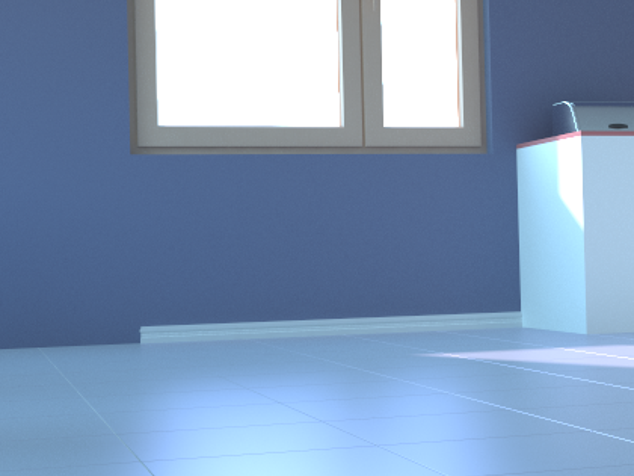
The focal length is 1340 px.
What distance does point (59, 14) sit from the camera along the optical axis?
5030 millimetres

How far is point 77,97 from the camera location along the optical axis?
5039 millimetres

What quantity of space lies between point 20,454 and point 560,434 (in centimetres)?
91

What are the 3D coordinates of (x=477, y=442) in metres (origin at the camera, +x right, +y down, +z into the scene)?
(0.27, 0.34, 2.22)

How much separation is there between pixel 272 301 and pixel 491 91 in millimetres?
1252

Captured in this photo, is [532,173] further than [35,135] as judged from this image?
Yes

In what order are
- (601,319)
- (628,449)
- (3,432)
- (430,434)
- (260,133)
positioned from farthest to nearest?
1. (260,133)
2. (601,319)
3. (3,432)
4. (430,434)
5. (628,449)

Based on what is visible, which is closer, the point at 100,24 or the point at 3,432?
the point at 3,432

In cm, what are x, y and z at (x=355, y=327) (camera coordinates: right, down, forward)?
(15, 35, 529)

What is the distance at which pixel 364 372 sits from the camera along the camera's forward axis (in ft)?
11.7

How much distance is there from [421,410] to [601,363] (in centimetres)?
112

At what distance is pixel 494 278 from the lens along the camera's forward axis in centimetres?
545

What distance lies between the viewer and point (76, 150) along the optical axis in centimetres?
504

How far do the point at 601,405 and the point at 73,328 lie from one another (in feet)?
9.11

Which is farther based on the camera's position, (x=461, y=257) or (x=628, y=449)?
(x=461, y=257)

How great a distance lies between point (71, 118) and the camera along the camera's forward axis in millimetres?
5035

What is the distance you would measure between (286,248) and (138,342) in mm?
673

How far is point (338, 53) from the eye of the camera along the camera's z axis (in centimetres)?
539

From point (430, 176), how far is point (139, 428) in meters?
3.03

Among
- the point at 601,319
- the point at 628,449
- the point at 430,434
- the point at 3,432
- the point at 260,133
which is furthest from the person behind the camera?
the point at 260,133

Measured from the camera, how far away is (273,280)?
17.1ft

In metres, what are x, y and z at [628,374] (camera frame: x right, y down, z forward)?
(0.78, 0.34, 3.32)

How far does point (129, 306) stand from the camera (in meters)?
5.07
